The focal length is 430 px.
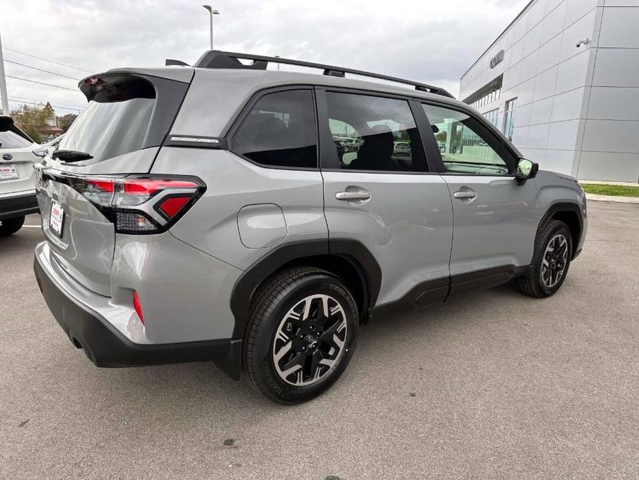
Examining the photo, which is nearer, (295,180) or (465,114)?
(295,180)

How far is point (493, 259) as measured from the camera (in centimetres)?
346

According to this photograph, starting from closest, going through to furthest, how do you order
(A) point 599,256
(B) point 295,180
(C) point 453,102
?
(B) point 295,180
(C) point 453,102
(A) point 599,256

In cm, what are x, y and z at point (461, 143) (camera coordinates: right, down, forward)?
(116, -79, 354)

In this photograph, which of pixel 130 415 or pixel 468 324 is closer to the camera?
pixel 130 415

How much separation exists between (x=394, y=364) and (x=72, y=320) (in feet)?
6.48

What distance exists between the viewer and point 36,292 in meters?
4.16

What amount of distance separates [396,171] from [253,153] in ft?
3.37

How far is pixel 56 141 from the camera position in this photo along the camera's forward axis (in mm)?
3086

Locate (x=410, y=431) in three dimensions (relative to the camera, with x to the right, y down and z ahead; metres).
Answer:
(0.48, 1.01, 2.26)

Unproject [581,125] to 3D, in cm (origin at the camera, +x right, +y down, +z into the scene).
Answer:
(1058, -462, 1741)

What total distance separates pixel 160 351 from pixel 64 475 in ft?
2.23

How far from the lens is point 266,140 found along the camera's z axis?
2.23 m

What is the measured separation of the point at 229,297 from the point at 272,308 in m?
0.25

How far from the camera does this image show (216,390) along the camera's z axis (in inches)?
103

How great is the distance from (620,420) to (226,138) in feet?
8.50

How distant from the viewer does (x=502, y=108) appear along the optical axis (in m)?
28.9

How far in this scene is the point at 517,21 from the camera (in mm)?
25766

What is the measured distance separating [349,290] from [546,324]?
2.02m

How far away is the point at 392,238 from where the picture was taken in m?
2.67

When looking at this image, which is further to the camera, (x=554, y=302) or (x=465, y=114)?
(x=554, y=302)

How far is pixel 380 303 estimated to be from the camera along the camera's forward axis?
2771 mm

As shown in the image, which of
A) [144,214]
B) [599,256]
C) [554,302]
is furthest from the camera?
[599,256]
